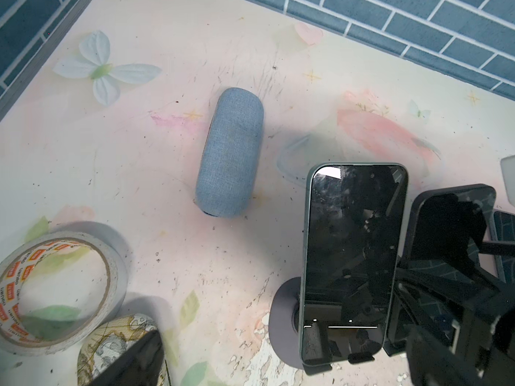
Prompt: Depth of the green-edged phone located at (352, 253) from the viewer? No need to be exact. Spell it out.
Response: seventeen centimetres

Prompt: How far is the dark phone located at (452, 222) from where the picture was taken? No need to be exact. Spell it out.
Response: nineteen centimetres

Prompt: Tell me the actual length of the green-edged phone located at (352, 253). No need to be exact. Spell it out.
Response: fourteen centimetres

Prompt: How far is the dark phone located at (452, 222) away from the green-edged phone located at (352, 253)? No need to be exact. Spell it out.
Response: nine centimetres

